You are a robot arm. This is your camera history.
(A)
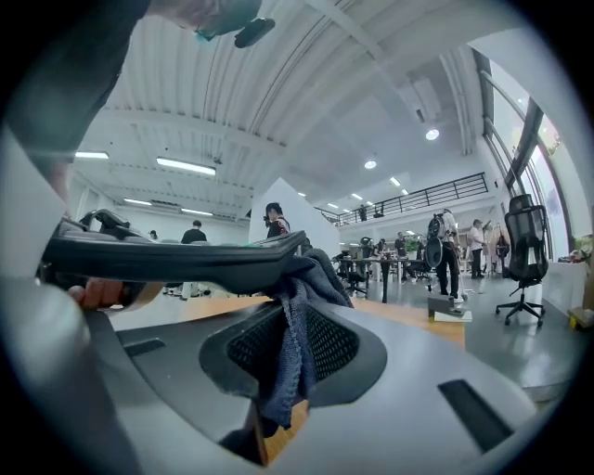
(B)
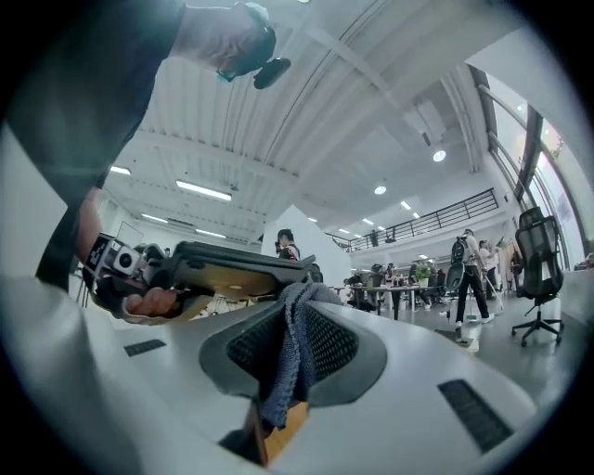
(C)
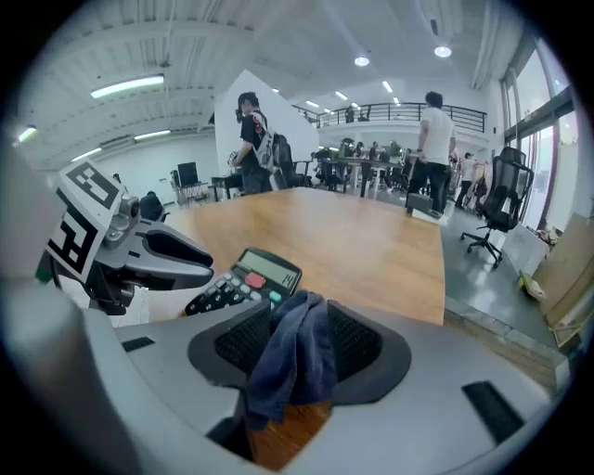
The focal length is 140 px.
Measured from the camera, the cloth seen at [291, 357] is 12 cm away.
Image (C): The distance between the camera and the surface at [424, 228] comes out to 42 cm.
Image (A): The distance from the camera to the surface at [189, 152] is 216 cm.
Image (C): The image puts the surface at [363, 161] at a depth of 130 cm.
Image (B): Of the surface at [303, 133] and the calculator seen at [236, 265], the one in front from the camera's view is the calculator seen at [236, 265].
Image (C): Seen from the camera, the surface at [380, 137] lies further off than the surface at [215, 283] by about 428 cm.
